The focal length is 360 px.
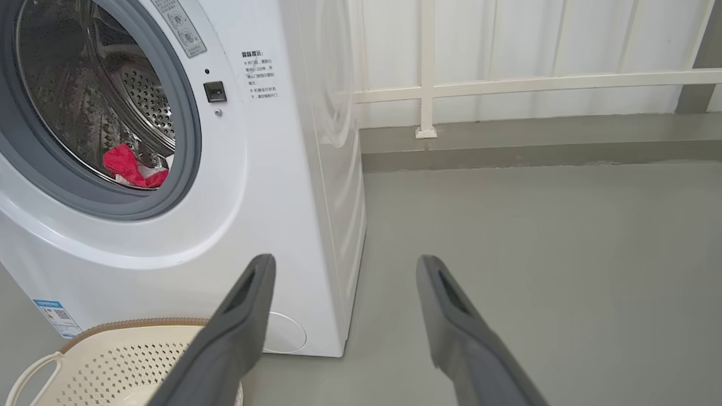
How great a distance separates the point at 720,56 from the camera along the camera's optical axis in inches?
41.24

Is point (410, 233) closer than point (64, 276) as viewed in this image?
No

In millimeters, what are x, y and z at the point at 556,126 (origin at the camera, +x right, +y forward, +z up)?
(618, 1192, 243)

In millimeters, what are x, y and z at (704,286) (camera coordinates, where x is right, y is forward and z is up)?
(603, 657, -147)

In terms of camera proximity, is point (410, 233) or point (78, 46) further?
point (410, 233)

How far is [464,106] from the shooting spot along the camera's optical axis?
1.29m

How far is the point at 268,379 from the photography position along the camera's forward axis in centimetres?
57.5

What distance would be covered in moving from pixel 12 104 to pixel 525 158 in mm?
1175

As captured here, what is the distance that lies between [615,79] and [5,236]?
1.50m

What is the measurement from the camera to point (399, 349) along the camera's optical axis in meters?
0.61

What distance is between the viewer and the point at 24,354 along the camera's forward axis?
0.66 metres

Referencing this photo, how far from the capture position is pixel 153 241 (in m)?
0.51

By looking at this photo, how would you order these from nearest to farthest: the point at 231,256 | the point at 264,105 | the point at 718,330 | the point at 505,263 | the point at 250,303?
the point at 250,303 < the point at 264,105 < the point at 231,256 < the point at 718,330 < the point at 505,263

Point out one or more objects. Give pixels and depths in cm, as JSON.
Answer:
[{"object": "white railing", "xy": [524, 84], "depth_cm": 113.7}]

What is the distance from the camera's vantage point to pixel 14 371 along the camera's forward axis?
62.6 cm

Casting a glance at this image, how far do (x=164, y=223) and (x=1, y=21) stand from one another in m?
0.32

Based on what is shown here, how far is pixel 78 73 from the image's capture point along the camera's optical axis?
0.62 m

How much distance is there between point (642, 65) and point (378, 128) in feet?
2.67
